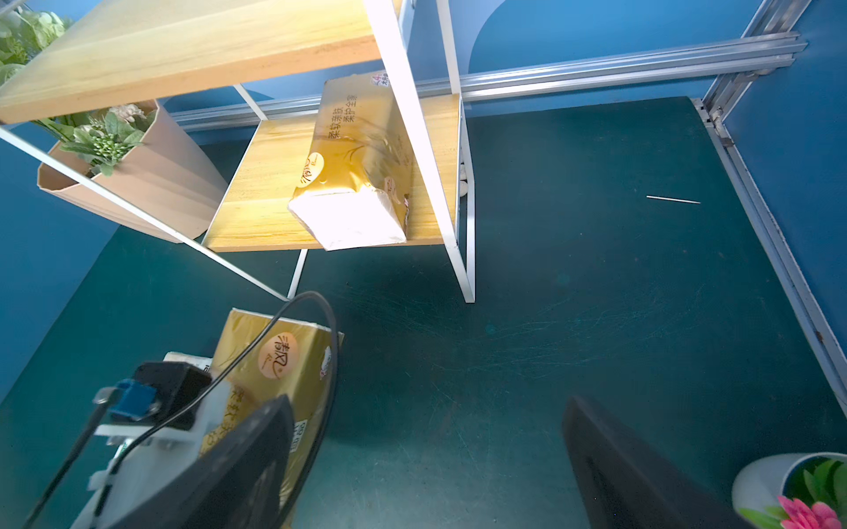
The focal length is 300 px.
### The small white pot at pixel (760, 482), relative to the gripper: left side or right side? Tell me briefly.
I'd say right.

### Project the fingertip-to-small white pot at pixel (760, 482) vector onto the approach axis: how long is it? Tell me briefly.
About 0.078 m, forward only.

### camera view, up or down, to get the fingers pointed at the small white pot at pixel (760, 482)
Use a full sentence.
Go down to aim at the small white pot at pixel (760, 482).

